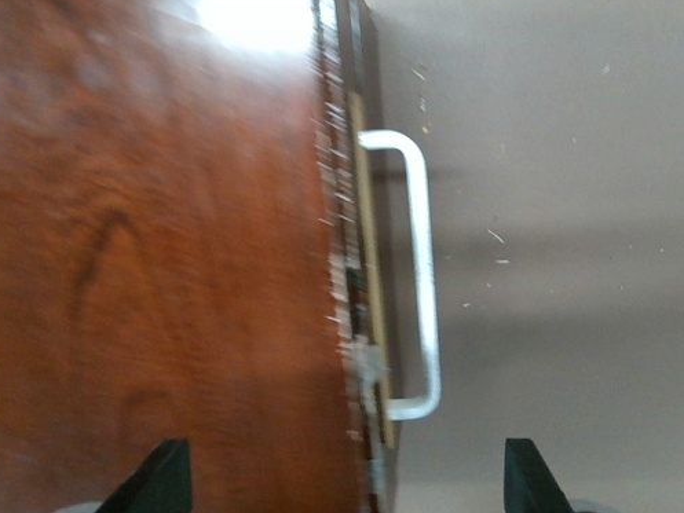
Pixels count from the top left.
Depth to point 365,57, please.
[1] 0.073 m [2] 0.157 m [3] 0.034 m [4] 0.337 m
[4]
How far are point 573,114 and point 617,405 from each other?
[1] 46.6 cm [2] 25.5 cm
[2]
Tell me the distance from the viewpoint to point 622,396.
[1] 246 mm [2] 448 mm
[2]
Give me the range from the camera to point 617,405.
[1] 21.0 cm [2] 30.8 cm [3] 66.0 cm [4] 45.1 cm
[4]
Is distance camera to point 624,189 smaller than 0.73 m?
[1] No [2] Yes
[2]
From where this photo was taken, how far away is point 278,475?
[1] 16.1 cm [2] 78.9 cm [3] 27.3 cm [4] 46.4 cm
[3]
